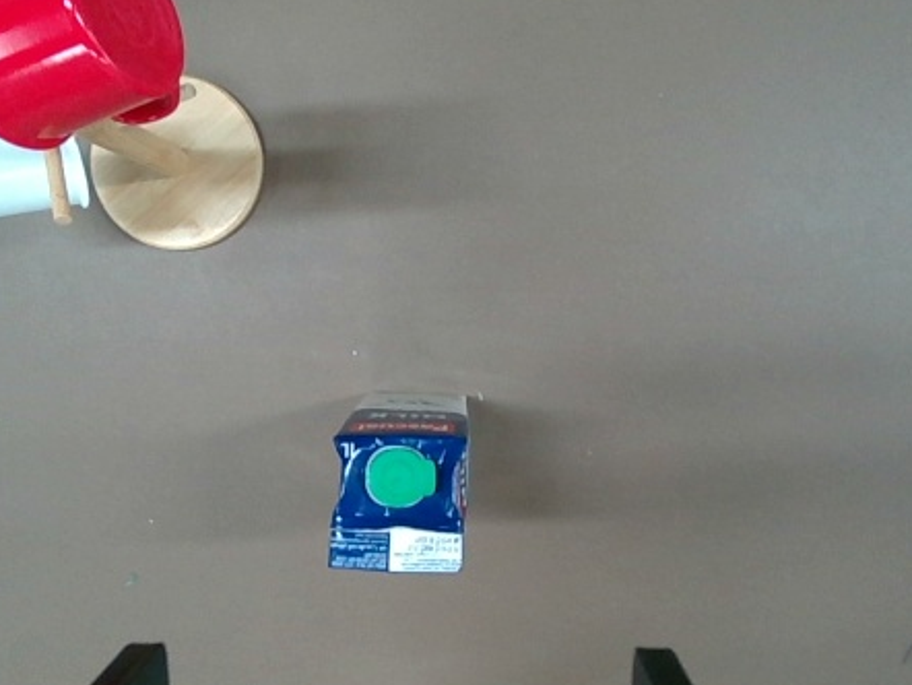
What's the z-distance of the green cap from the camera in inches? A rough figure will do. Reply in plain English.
I'd estimate 17in.

